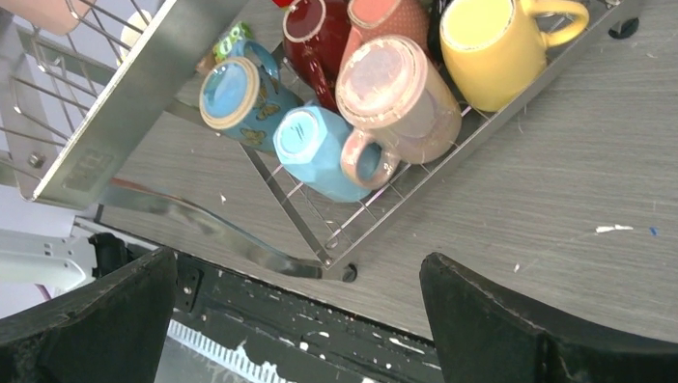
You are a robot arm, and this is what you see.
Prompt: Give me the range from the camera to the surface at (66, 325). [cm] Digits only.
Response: 7.7

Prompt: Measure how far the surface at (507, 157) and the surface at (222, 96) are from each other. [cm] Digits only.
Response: 31.1

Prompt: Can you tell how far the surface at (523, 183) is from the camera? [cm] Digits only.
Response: 44.6

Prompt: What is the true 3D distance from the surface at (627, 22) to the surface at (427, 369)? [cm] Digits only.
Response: 39.8

